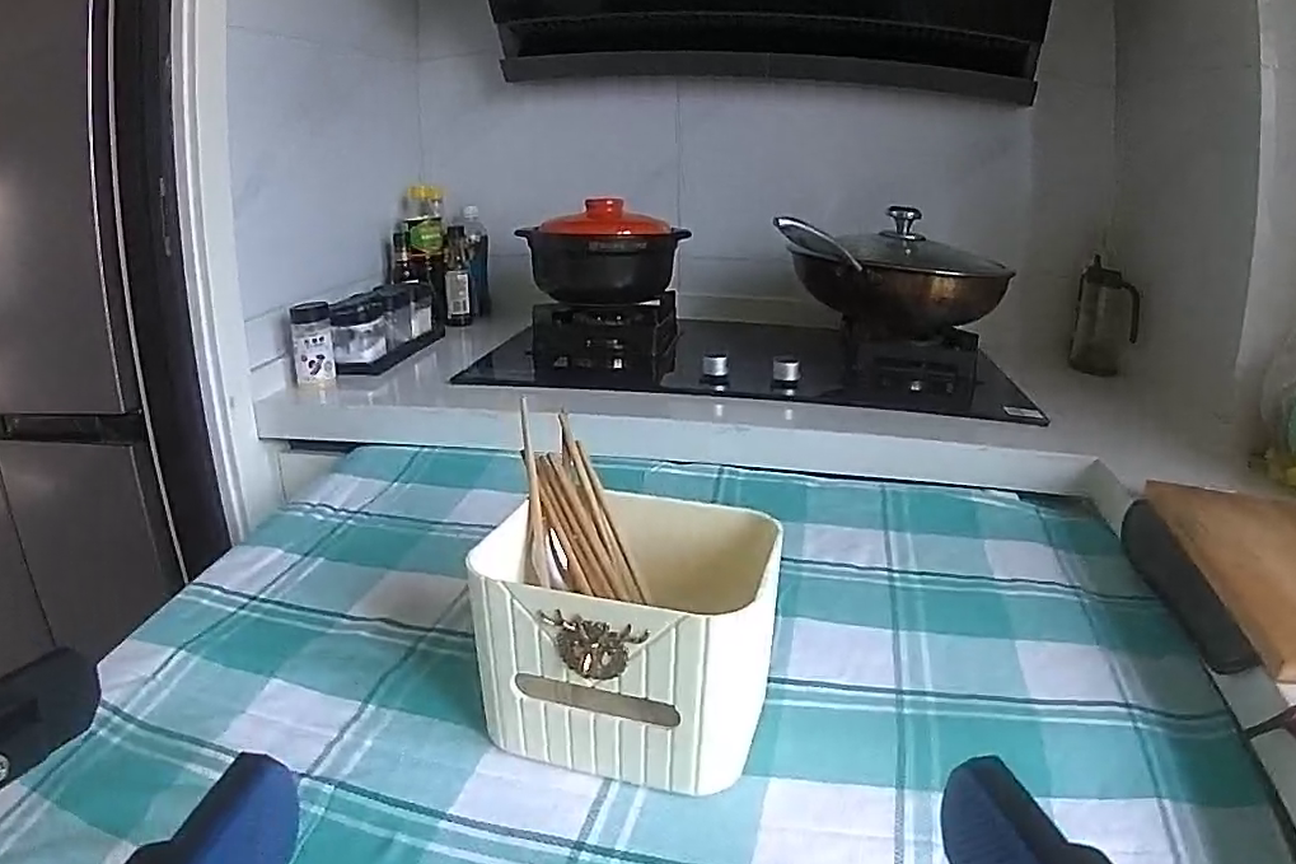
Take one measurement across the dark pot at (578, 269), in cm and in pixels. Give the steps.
True span ≈ 19.9 cm
Edge pixels: (531, 266), (673, 267)
Apparent span = √((673 - 531)² + (267 - 266)²) = 142 px
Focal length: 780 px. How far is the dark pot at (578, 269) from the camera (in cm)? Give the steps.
Depth = focal length × true span / apparent span = 780 × 19.9 / 142 = 109.3 cm
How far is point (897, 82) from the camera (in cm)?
103.9
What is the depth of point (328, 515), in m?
0.761
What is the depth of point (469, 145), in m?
1.293
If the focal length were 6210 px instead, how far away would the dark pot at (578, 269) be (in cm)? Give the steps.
Depth = focal length × true span / apparent span = 6210 × 19.9 / 142 = 870.3 cm
